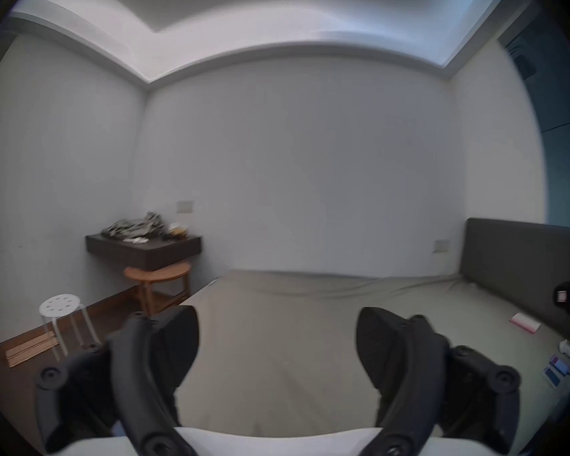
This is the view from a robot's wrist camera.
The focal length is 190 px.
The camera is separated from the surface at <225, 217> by 57.2 in.
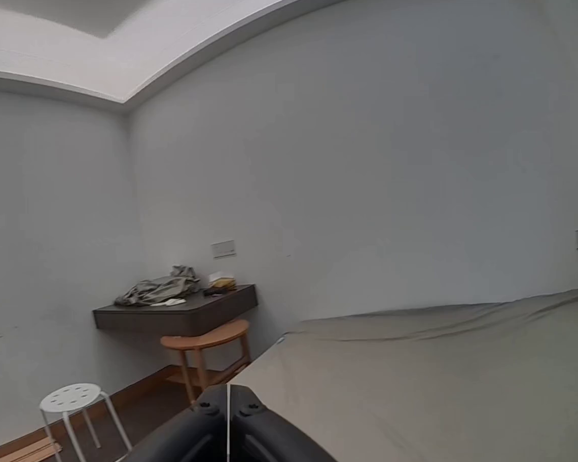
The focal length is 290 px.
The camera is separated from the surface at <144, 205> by 82.2 in.
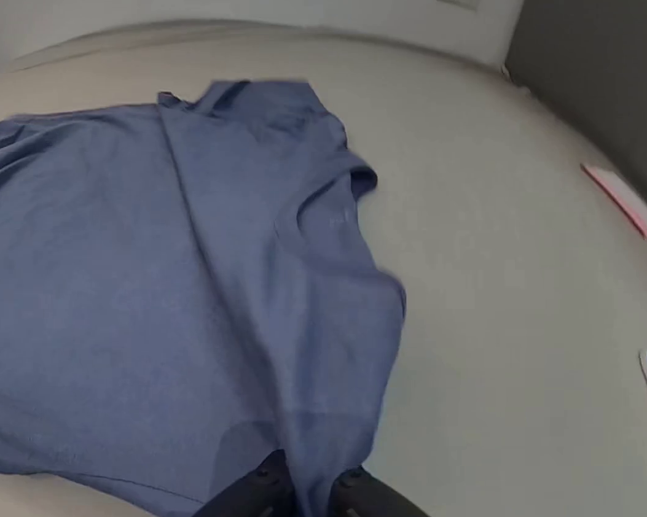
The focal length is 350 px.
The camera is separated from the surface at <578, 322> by 11.0 in.
